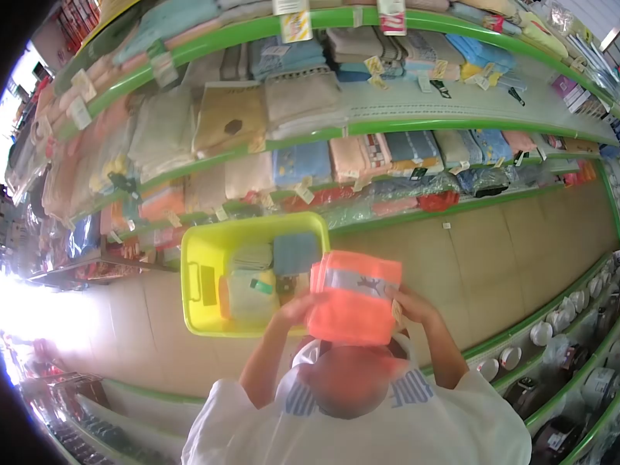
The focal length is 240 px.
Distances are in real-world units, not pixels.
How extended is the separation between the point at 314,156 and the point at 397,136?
11.58 inches

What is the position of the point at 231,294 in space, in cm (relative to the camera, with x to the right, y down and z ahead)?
(-30.6, 23.7, 85.4)

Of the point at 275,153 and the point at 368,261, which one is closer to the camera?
the point at 368,261

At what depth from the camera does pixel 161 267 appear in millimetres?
1497

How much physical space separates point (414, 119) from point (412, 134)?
0.716ft

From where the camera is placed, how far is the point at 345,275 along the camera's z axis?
0.490 metres

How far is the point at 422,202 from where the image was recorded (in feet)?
4.197

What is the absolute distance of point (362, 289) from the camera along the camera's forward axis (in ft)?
1.543

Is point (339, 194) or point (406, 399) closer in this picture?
point (406, 399)

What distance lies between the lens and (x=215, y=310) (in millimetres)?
928

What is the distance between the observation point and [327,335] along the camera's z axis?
1.501 ft

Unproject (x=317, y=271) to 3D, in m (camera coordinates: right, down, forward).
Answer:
(0.017, 0.086, 0.527)

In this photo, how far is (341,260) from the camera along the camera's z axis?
1.651 ft

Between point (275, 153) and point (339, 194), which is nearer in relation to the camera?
point (275, 153)

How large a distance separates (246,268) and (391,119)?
2.331 feet

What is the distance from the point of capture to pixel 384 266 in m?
0.495

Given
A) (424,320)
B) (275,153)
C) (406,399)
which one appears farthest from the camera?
(275,153)

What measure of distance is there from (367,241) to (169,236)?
4.026 ft

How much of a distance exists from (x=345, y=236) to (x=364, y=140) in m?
0.835

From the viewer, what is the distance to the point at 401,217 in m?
1.412

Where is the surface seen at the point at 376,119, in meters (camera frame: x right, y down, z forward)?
(0.165, -0.292, 0.542)

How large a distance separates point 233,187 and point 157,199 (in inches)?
12.78

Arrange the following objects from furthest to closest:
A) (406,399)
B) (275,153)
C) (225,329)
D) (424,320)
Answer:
(225,329) > (275,153) > (424,320) > (406,399)
